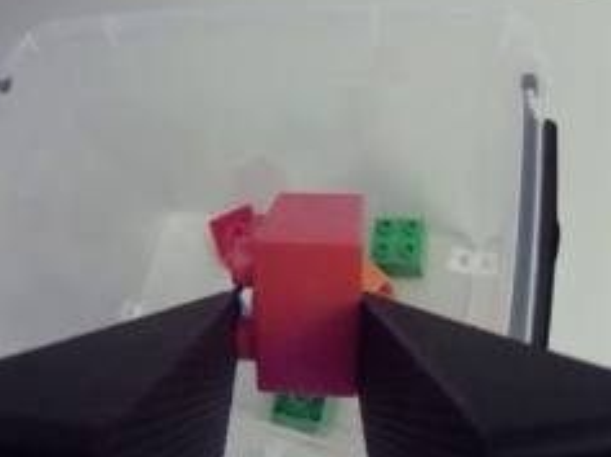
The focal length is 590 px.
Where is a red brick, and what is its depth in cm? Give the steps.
Pixel: (308, 285)
Opposite edges: (251, 294), (364, 294)
Span in the image = 364 − 251 = 113 px
True span ≈ 2.0 cm
Depth = focal length × true span ÷ span in the image = 590 × 2.0 ÷ 113 = 10.4 cm
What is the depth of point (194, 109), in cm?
32.9
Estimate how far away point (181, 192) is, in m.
0.408
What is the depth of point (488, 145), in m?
0.286
